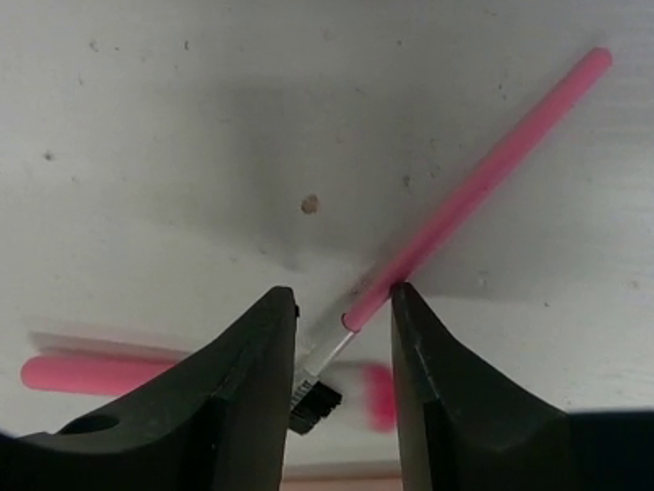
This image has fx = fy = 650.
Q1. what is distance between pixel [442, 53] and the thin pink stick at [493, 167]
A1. 2.5 centimetres

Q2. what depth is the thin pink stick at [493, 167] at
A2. 12.4 centimetres

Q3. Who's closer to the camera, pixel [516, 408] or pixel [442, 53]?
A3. Pixel [516, 408]

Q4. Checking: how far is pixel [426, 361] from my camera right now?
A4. 9.6 centimetres

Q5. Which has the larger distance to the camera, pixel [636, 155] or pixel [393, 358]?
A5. Pixel [393, 358]

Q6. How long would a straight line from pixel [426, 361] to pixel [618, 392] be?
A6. 7.7 centimetres

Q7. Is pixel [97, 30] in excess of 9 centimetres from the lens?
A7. Yes

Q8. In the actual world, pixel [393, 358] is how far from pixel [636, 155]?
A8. 7.2 centimetres

